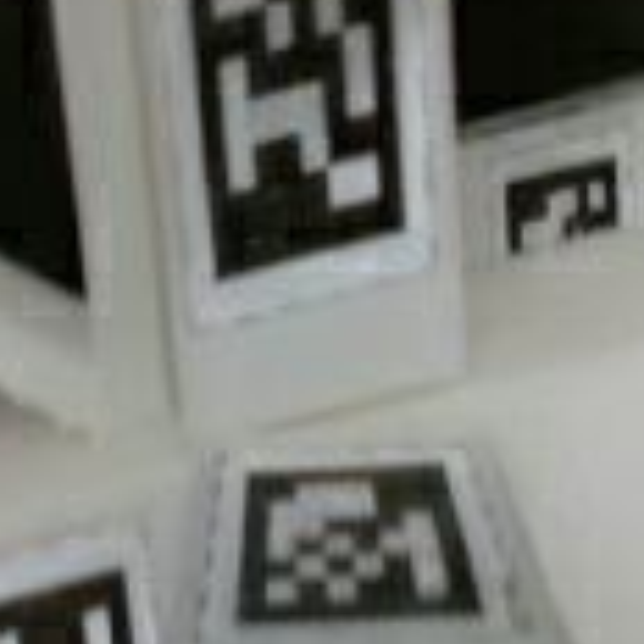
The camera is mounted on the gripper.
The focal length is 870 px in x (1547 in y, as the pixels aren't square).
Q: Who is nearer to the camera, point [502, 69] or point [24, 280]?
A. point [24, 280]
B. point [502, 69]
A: A
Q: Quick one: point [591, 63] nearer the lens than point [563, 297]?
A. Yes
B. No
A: B
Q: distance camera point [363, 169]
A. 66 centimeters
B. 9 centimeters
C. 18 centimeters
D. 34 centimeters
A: B
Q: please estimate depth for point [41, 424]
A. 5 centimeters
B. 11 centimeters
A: B
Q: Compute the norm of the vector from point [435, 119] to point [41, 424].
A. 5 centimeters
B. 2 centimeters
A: A
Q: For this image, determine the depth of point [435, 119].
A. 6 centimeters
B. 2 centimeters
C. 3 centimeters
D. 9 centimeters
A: D
